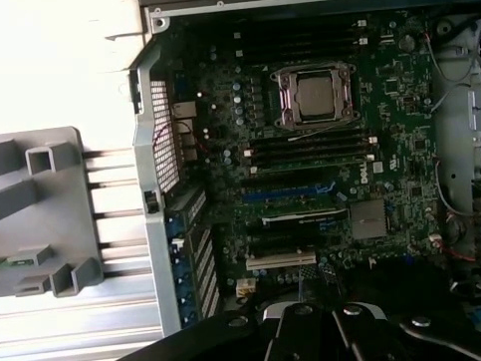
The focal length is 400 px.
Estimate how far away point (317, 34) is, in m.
0.460
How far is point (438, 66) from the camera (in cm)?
48.8
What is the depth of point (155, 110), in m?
0.354
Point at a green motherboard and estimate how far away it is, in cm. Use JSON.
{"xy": [310, 137], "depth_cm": 47.4}
